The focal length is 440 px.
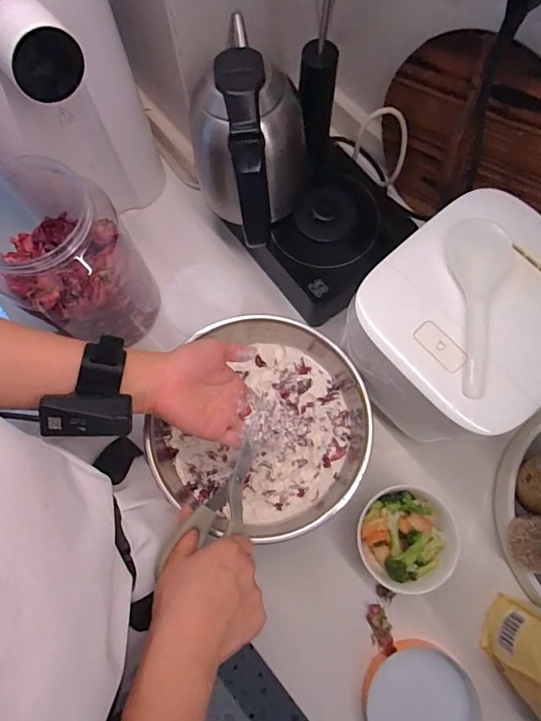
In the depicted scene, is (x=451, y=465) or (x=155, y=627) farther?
(x=451, y=465)

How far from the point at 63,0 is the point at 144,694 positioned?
0.60 metres

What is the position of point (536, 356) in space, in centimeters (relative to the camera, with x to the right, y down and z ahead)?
(25.9, -0.4, 42.4)

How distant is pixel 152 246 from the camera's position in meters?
0.66

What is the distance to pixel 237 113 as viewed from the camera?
449mm

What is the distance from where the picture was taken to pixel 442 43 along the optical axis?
1.669 ft

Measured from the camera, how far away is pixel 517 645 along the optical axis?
458 millimetres

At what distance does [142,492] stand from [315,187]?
46.6cm

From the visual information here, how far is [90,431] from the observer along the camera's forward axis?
1.145 feet

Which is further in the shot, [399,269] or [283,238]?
[283,238]

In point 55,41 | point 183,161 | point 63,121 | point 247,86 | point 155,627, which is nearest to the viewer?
point 155,627

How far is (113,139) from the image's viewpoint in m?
0.60

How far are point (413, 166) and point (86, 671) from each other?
67.8cm

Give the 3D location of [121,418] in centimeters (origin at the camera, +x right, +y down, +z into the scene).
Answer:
(-11.9, 4.6, 34.8)

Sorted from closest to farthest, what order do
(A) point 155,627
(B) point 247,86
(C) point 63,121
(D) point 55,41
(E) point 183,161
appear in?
(A) point 155,627, (D) point 55,41, (B) point 247,86, (C) point 63,121, (E) point 183,161

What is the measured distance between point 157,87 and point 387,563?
2.434 ft

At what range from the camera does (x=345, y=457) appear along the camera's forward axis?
0.55 meters

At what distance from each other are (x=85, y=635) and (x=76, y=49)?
46.0cm

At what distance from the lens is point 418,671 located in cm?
50.4

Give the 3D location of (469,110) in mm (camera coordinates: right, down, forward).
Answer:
(235, -296, 515)

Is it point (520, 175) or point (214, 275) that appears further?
point (214, 275)

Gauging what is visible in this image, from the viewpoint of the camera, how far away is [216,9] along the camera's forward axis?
0.61 m

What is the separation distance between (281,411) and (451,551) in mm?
253
